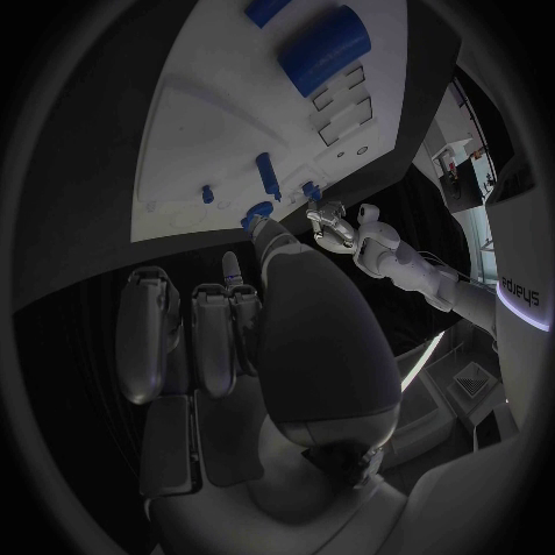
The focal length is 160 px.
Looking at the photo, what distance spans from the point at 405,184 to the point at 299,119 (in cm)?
149.0

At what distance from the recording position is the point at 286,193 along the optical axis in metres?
0.31

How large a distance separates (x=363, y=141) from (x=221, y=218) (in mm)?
279

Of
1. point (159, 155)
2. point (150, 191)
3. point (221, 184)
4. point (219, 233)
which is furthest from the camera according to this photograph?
point (219, 233)

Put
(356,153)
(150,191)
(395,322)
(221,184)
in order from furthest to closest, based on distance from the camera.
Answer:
(395,322), (356,153), (221,184), (150,191)

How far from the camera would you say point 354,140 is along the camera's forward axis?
0.19 meters

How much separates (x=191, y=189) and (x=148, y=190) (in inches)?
1.95

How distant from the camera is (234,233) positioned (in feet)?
1.32

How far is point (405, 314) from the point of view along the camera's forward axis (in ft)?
3.45

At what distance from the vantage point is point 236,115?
0.10 meters

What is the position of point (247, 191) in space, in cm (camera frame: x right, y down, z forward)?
(-4.8, -11.0, 23.3)

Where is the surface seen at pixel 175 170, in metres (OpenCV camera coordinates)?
(-0.095, -0.080, 0.115)

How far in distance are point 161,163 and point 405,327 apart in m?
1.60

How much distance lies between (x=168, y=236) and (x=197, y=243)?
0.10m

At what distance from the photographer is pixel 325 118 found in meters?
0.13

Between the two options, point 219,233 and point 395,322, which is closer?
point 219,233

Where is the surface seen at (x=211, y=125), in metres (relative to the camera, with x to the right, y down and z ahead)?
(-0.052, -0.097, 0.095)

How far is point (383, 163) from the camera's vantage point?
329 mm

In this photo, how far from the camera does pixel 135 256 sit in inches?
8.93

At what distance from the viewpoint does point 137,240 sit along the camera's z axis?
188 mm

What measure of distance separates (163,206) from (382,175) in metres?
0.60

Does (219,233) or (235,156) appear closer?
(235,156)

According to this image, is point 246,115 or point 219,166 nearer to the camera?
point 246,115
